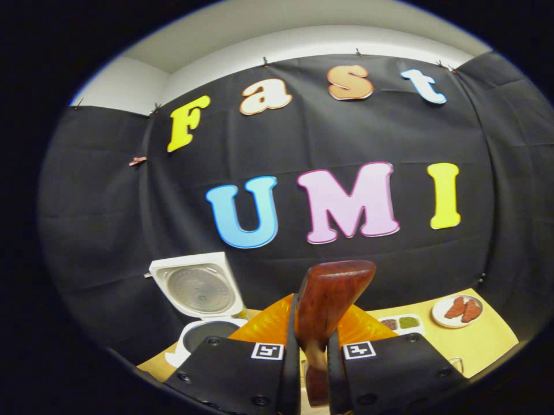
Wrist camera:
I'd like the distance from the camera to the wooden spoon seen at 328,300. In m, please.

Approximately 0.063m

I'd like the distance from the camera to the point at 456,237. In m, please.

Approximately 0.510m

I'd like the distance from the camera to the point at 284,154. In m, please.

Approximately 0.699m

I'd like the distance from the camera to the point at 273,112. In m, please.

Approximately 0.700m

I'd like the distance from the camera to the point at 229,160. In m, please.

Approximately 0.755m

